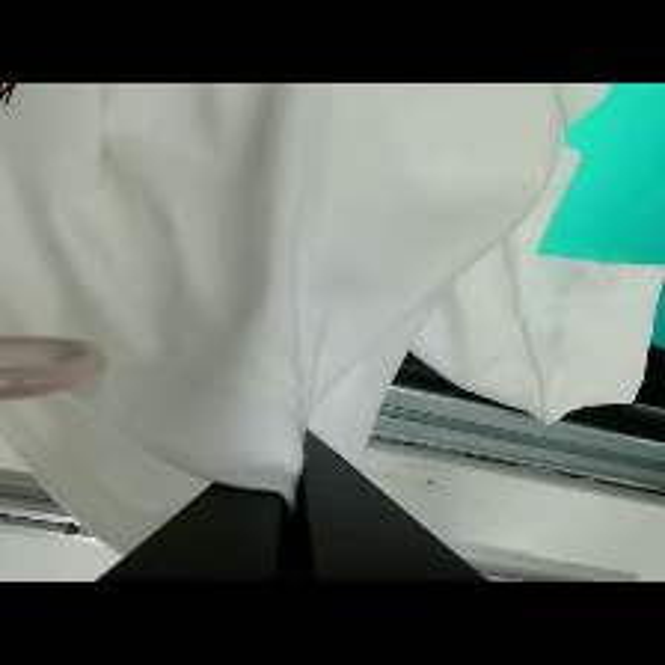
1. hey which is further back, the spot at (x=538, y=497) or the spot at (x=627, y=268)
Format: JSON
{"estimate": "spot at (x=538, y=497)"}
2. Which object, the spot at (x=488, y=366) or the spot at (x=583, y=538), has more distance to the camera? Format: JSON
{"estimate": "spot at (x=583, y=538)"}
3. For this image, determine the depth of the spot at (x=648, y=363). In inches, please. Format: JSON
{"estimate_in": 17.5}
